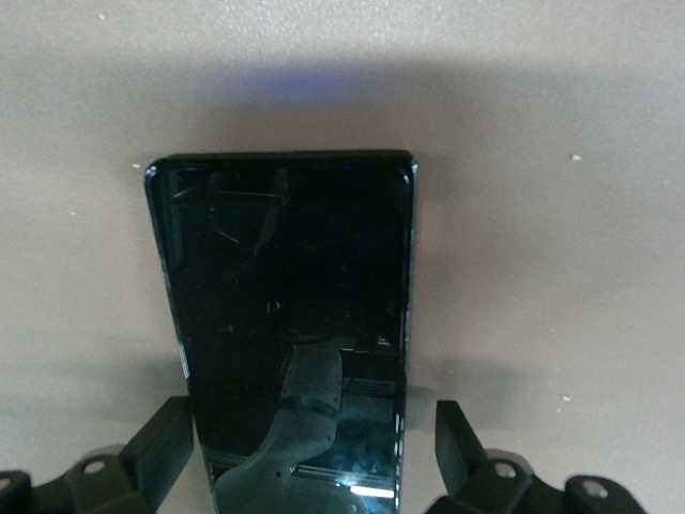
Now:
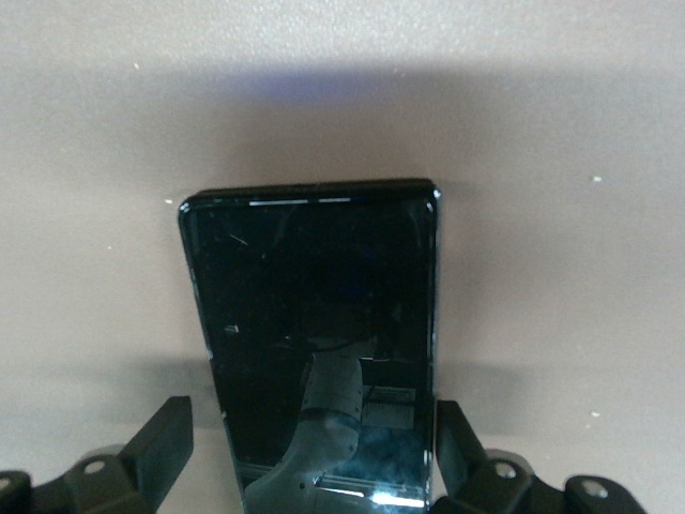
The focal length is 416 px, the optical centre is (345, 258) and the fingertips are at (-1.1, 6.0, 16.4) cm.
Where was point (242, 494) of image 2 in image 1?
[213, 483]
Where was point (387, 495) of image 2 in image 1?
[364, 486]
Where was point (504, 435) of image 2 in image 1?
[487, 429]
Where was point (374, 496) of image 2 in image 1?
[350, 486]
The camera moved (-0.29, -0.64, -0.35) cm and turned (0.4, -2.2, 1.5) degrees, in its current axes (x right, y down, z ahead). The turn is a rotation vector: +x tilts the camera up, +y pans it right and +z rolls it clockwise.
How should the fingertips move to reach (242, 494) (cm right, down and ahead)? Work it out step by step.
In image 1: (213, 483)
Lens distortion: small
Without the rotation = (213, 483) rotated by (-0.4, 2.2, -1.5) degrees = (236, 487)
Parallax in y = 487 - 494 = -7 px, too small to triangulate
Estimated depth ≈ 15.2 cm
Right of the camera = (x - centre x) * depth / focal length = (242 - 345) * 15.2 / 416 = -3.8 cm
Down from the camera = (y - centre y) * depth / focal length = (494 - 258) * 15.2 / 416 = 8.6 cm
From the fingertips = (right, down, depth) - fingertips = (-3.8, 8.6, 15.2) - (-1.1, 6.0, 16.4) = (-2.7, 2.6, -1.2) cm
Would the fingertips close on that exact spot? no
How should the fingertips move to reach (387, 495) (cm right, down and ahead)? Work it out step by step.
In image 1: (364, 486)
Lens distortion: small, but the parallax is too slight for a reliable depth
Estimated depth ≈ 14.4 cm
Right of the camera = (x - centre x) * depth / focal length = (387 - 345) * 14.4 / 416 = 1.5 cm
Down from the camera = (y - centre y) * depth / focal length = (495 - 258) * 14.4 / 416 = 8.2 cm
From the fingertips = (right, down, depth) - fingertips = (1.5, 8.2, 14.4) - (-1.1, 6.0, 16.4) = (2.6, 2.2, -2.0) cm
Would the fingertips close on that exact spot? no
